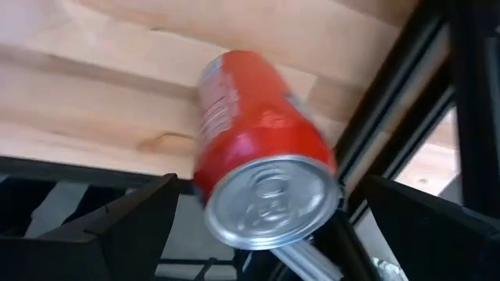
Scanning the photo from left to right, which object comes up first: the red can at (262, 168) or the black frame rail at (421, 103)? the red can
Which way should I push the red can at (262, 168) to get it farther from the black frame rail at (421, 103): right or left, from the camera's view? left
